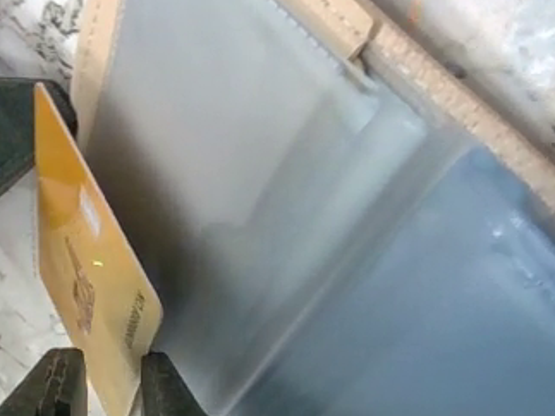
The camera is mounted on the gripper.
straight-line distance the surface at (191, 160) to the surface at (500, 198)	2.5 inches
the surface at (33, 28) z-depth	7.1 inches
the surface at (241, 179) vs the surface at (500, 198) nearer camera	the surface at (500, 198)
